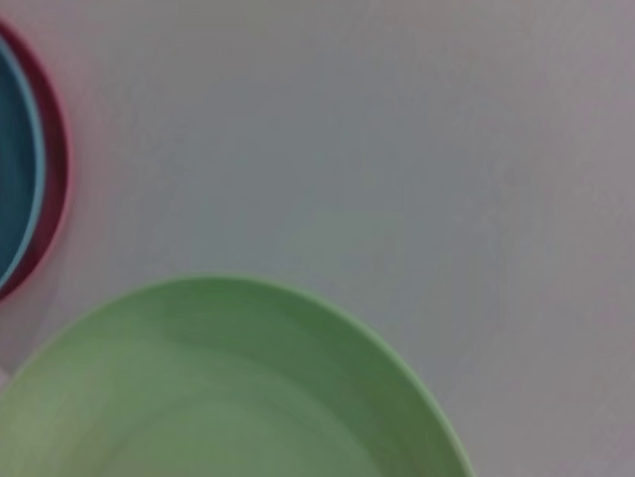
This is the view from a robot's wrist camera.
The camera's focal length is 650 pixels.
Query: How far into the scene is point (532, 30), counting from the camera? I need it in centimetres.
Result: Point (532, 30) sits about 30.7cm away.
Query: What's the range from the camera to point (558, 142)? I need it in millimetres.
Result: It's about 315mm away.
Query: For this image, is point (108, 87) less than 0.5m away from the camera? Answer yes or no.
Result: Yes
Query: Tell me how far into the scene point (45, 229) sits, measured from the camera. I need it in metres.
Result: About 0.384m from the camera.
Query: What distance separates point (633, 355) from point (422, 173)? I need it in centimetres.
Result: roughly 14.0cm
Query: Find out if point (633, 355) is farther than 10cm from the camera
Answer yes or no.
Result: Yes
